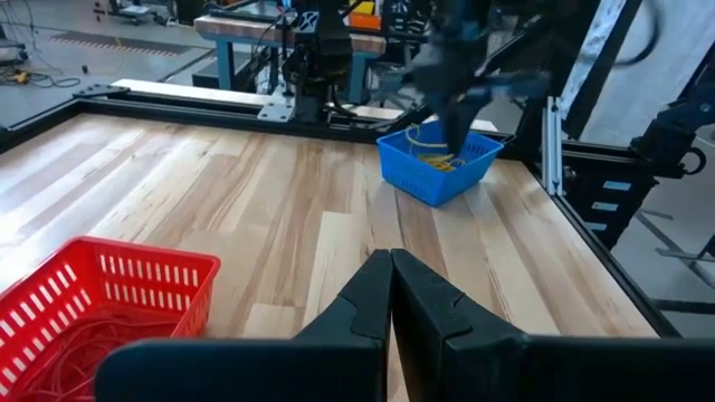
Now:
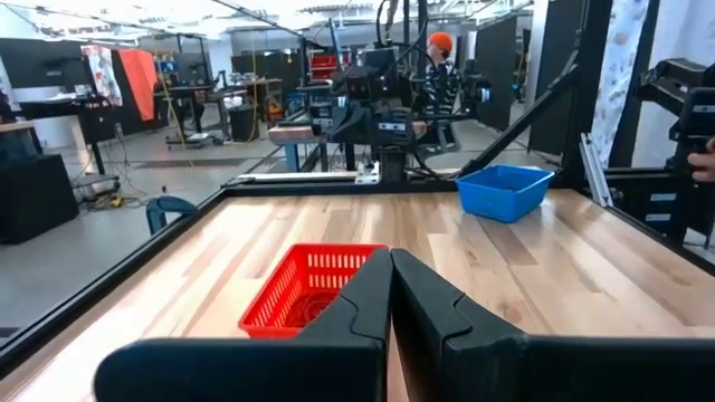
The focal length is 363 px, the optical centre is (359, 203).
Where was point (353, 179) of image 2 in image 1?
[258, 110]
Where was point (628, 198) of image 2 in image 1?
[580, 179]
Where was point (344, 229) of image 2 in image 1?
[216, 188]
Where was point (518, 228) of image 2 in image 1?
[441, 215]
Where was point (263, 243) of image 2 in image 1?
[89, 200]
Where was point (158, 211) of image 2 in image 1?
out of view
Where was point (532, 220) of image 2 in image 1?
[462, 204]
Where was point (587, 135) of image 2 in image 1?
[554, 100]
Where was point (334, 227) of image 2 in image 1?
[204, 182]
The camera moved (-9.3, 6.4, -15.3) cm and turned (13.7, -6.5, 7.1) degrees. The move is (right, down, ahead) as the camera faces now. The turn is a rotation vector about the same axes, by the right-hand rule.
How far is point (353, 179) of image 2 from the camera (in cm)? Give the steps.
Same point in image 1: (258, 110)
Lens distortion: small
Corrected for the turn = (258, 110) rotated by (-13.7, 6.5, -7.1) degrees = (299, 210)
Shift in x = 299 - 353 = -54 px
Pixels from centre = 299 - 359 = -60 px
Depth = (focal length * move right - pixels from centre * move ahead) / shift = (363 * (-9.3) - (-60) * (-15.3)) / (-54) = (-3375.9 - 918) / (-54) = -4293.9 / (-54) = 79.5 cm
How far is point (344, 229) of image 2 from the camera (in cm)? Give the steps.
Same point in image 1: (216, 188)
Lens distortion: small
Corrected for the turn = (216, 188) rotated by (-13.7, 6.5, -7.1) degrees = (264, 290)
Shift in x = 264 - 344 = -80 px
Pixels from centre = 264 - 359 = -95 px
Depth = (focal length * move right - pixels from centre * move ahead) / shift = (363 * (-9.3) - (-95) * (-15.3)) / (-80) = (-3375.9 - 1453.5) / (-80) = -4829.4 / (-80) = 60.4 cm
